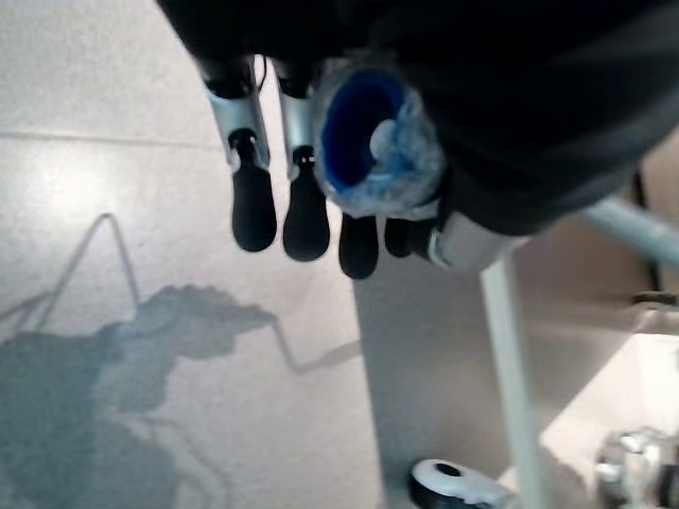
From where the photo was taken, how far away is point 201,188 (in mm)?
393

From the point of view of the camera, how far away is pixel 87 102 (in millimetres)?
347

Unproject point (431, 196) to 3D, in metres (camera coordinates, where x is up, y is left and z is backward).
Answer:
(0.020, -0.022, -0.086)

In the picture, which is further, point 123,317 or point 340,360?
point 340,360

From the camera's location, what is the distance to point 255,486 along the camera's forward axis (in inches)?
15.41

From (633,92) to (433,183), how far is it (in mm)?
39

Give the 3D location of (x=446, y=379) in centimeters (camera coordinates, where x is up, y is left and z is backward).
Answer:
(-17.9, -16.7, -55.6)

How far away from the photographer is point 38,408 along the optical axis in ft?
1.00

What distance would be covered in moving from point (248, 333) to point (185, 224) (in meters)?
0.15

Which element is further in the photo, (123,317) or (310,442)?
(310,442)

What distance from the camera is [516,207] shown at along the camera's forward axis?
0.07 meters

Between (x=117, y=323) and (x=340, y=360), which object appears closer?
(x=117, y=323)

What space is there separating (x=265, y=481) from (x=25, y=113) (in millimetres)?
465

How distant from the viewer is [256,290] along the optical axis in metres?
0.41

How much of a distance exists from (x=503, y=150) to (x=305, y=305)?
396 mm

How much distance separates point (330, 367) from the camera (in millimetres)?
454

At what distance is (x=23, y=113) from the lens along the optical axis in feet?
1.05
